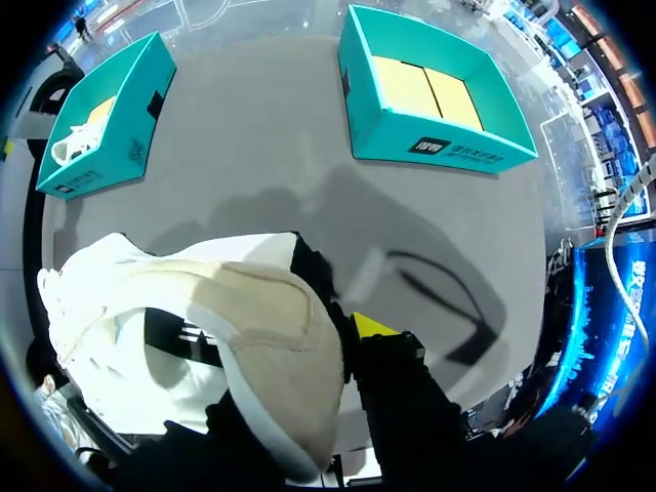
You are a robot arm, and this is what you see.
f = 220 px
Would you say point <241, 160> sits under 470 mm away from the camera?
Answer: Yes.
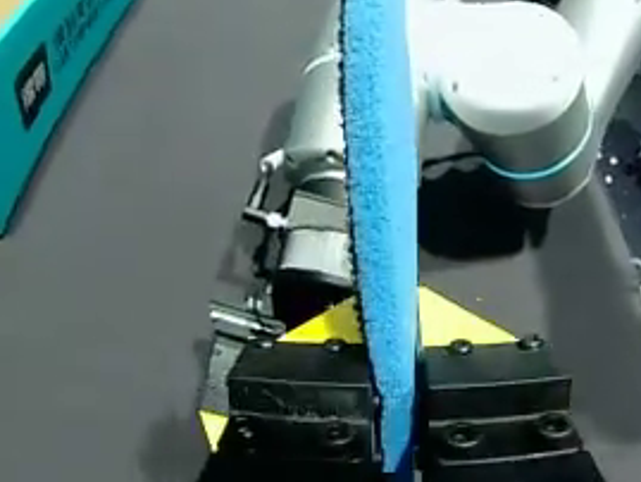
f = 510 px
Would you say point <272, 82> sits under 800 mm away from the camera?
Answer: Yes.
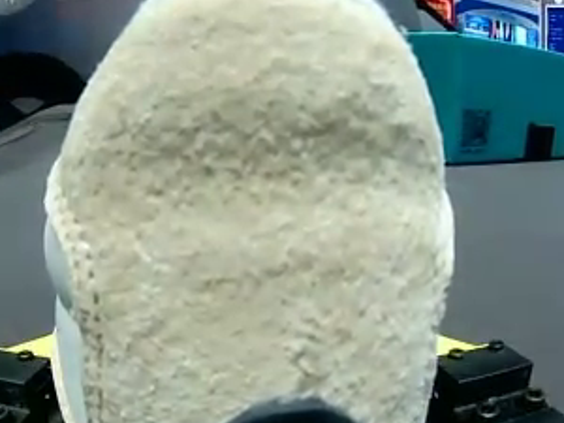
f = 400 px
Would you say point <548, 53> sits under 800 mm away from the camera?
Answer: Yes.
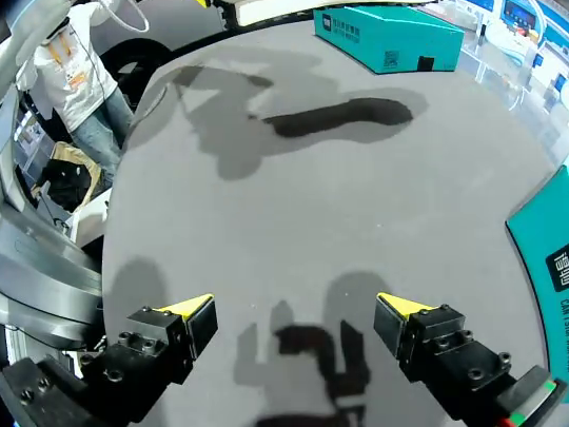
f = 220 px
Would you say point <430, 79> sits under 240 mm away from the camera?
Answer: No.
